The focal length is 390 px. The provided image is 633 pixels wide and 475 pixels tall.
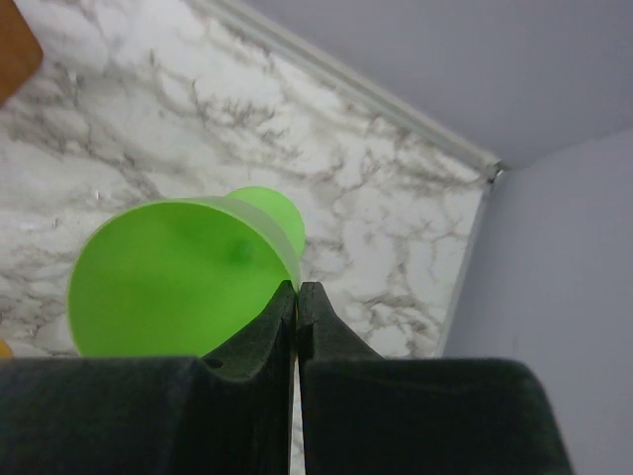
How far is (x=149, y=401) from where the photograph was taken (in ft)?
0.11

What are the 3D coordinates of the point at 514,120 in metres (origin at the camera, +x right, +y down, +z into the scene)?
(0.250, -0.152, 0.492)

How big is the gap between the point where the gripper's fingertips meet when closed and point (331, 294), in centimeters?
31.9

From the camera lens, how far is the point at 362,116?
50.5 centimetres

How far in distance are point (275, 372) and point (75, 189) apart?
0.40m

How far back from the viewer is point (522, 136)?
0.52 meters

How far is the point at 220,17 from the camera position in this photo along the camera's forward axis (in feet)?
1.49

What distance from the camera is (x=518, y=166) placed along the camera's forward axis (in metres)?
0.58

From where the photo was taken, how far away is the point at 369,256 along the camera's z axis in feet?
1.59

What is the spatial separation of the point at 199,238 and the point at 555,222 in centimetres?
45.5

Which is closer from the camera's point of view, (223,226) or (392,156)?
(223,226)

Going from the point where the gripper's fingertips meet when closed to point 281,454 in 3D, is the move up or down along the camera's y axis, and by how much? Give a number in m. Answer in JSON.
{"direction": "down", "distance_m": 0.021}

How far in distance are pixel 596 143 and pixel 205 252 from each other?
49.8 cm

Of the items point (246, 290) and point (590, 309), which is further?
point (590, 309)

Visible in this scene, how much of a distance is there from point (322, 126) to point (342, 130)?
0.088ft

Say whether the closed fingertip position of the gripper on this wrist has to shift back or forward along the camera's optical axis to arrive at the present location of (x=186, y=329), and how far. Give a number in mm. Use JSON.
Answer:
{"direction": "forward", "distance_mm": 23}

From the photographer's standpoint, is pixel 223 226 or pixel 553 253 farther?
pixel 553 253

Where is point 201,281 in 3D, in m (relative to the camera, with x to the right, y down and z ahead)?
(-0.056, 0.020, 0.185)

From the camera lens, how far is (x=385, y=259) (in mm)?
493

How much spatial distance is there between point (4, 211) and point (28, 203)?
20 mm

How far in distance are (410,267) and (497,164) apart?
0.23 metres

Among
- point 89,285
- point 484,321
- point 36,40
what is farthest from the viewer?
point 484,321

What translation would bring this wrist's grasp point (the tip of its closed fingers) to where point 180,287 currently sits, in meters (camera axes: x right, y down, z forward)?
(-0.056, 0.004, 0.027)

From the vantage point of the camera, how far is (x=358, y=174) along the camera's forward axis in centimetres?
49.3

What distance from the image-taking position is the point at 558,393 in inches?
14.84

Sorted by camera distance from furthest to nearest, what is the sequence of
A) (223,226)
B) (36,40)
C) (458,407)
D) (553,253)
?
1. (553,253)
2. (36,40)
3. (223,226)
4. (458,407)

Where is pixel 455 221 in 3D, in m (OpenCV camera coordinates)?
(0.189, -0.025, 0.536)
